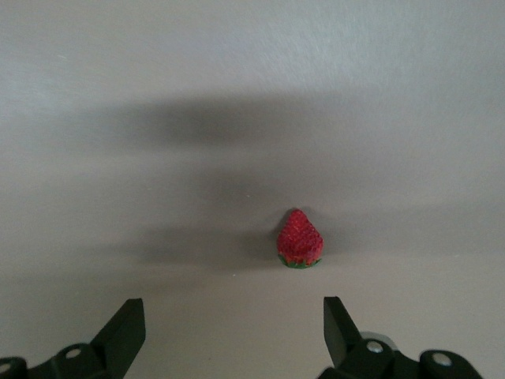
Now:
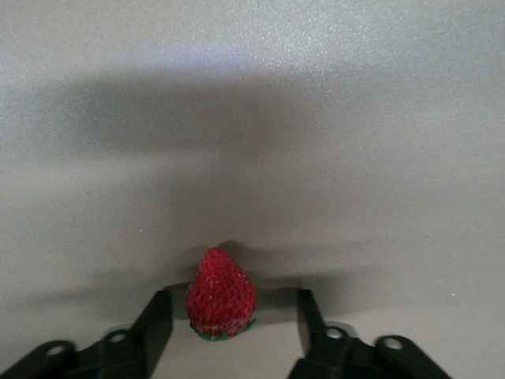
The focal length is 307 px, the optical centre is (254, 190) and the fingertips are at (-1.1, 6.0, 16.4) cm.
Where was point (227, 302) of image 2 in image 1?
[308, 242]
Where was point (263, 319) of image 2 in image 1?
[326, 259]
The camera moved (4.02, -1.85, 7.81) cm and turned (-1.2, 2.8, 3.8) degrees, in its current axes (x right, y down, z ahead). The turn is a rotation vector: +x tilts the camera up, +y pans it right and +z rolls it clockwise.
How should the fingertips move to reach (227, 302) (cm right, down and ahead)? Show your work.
Same point in image 1: (308, 242)
Lens distortion: small
Corrected for the turn = (308, 242) rotated by (1.2, -2.8, -3.8) degrees = (296, 232)
Shift in y = 232 − 302 = -70 px
Pixels from centre = 232 − 190 = 42 px
Depth = (focal length × move down − pixels from centre × move ahead) ÷ shift = (307 × (-1.85) − 42 × 7.81) ÷ (-70) = (-567.95 − 328.02) ÷ (-70) = -895.97 ÷ (-70) = 12.8 cm
Right of the camera = (x − centre x) × depth ÷ focal length = (227 − 254) × 12.8 ÷ 307 = -1.1 cm
Down from the camera = (y − centre y) × depth ÷ focal length = (302 − 190) × 12.8 ÷ 307 = 4.7 cm
Offset = (right, down, depth) − fingertips = (-1.1, 4.7, 12.8) − (-1.1, 6.0, 16.4) = (0.0, -1.3, -3.6) cm
Would the fingertips close on that exact spot? maybe
